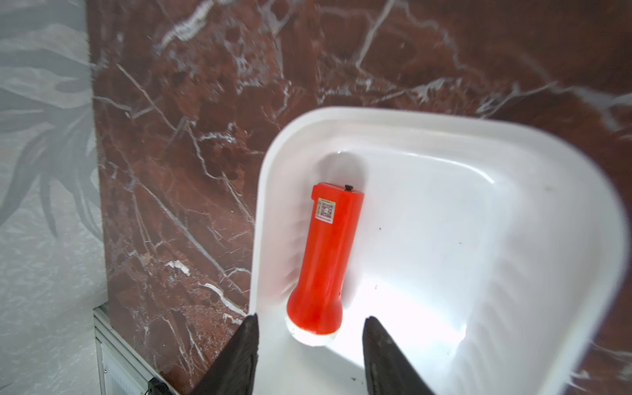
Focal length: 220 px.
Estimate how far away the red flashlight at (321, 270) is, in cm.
15.5
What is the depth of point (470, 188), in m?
0.15
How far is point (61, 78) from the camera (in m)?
0.36
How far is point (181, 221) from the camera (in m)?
0.30
